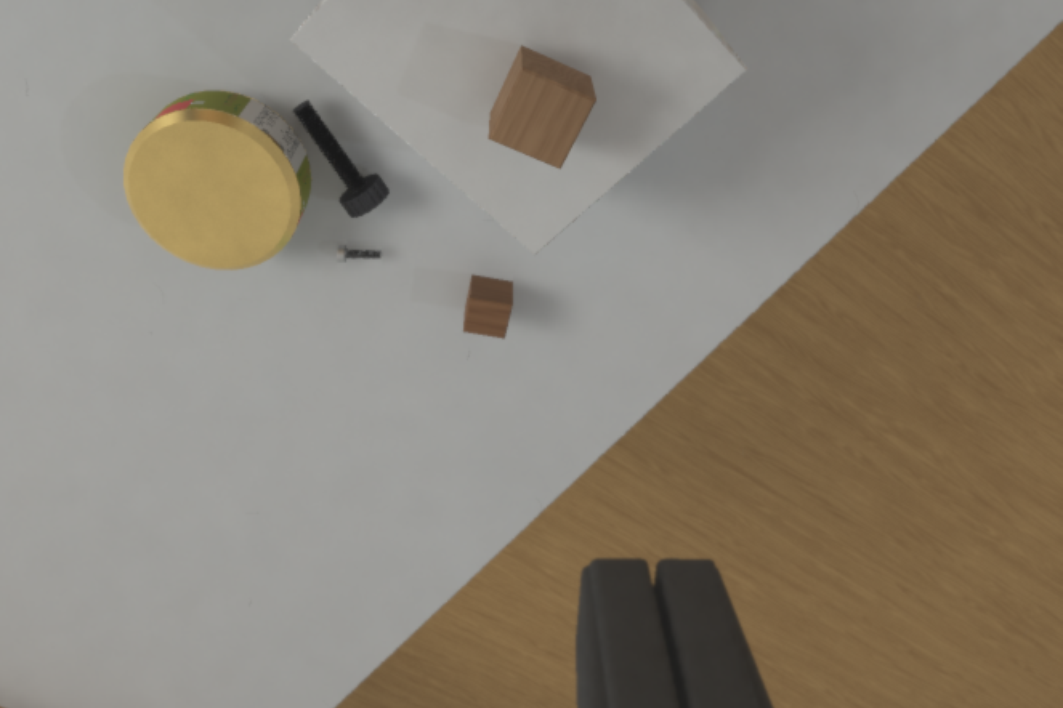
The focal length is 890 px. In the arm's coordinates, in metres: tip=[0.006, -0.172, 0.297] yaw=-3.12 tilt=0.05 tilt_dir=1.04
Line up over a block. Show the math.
Block: pixel (541, 108)
Where the gripper would land: (556, 48)
Error right in the image: about -0.006 m
Error up in the image: about -0.013 m
Image right, in the arm's axes = (cos(yaw), sin(yaw)) = (cos(-3.12), sin(-3.12)) = (-1.000, -0.022)
Image up, in the arm's axes = (-sin(yaw), cos(yaw)) = (0.022, -1.000)
Move = error right * image right + error up * image up = -0.006 * (-1.000, -0.022) + (-0.013) * (0.022, -1.000) = (0.006, 0.013) m
Target = tip + move = (0.006, -0.172) + (0.006, 0.013) = (0.012, -0.159) m
Length of the move = sqrt(0.006^2 + 0.013^2) = 0.014 m
Lined up before moving (within 0.02 m)? 0.014 < 0.02, so yes
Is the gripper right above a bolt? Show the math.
Bolt: pixel (348, 173)
Where the gripper would land: (556, 48)
Error right in the image: about -0.095 m
Error up in the image: about -0.084 m
Image right, in the arm's axes = (cos(yaw), sin(yaw)) = (cos(-3.12), sin(-3.12)) = (-1.000, -0.022)
Image up, in the arm's axes = (-sin(yaw), cos(yaw)) = (0.022, -1.000)
Move = error right * image right + error up * image up = -0.095 * (-1.000, -0.022) + (-0.084) * (0.022, -1.000) = (0.093, 0.086) m
Target = tip + move = (0.006, -0.172) + (0.093, 0.086) = (0.099, -0.086) m
Length of the move = sqrt(0.093^2 + 0.086^2) = 0.127 m
Lined up (within 0.02 m)? 0.127 >= 0.02, so no
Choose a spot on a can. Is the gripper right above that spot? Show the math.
Can: pixel (218, 180)
Where the gripper would land: (556, 48)
Error right in the image: about -0.153 m
Error up in the image: about -0.080 m
Image right, in the arm's axes = (cos(yaw), sin(yaw)) = (cos(-3.12), sin(-3.12)) = (-1.000, -0.022)
Image up, in the arm's axes = (-sin(yaw), cos(yaw)) = (0.022, -1.000)
Move = error right * image right + error up * image up = -0.153 * (-1.000, -0.022) + (-0.080) * (0.022, -1.000) = (0.151, 0.083) m
Target = tip + move = (0.006, -0.172) + (0.151, 0.083) = (0.157, -0.089) m
Length of the move = sqrt(0.151^2 + 0.083^2) = 0.172 m
Lined up (within 0.02 m)? 0.172 >= 0.02, so no
